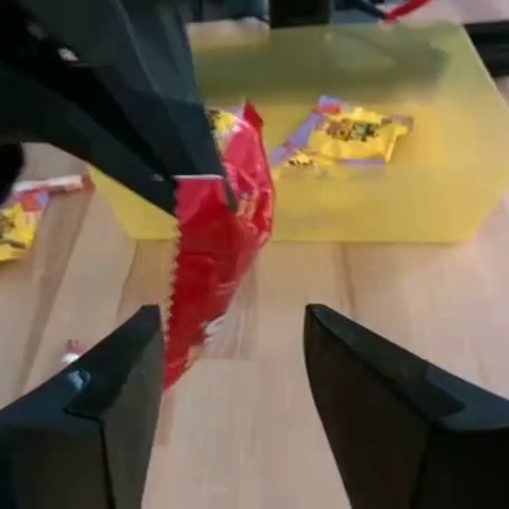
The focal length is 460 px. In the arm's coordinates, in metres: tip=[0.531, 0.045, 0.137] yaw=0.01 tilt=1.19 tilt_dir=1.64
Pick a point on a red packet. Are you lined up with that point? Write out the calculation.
Red packet: at (224, 235)
Going straight down, the gripper lands: below the image
Error right in the image ≈ -0.003 m
Error up in the image ≈ 0.019 m
Image right, in the arm's axes = (cos(yaw), sin(yaw)) = (cos(0.01), sin(0.01)) = (1.000, 0.010)
Image up, in the arm's axes = (-sin(yaw), cos(yaw)) = (-0.010, 1.000)
Move = error right × image right + error up × image up = -0.003 × (1.000, 0.010) + 0.019 × (-0.010, 1.000) = (-0.003, 0.019) m
Goal = tip + move = (0.531, 0.045) + (-0.003, 0.019) = (0.528, 0.064) m
Distance to move = √((-0.003)² + 0.019²) = 0.019 m
Lined up (within 0.02 m)? 0.019 < 0.02, so yes
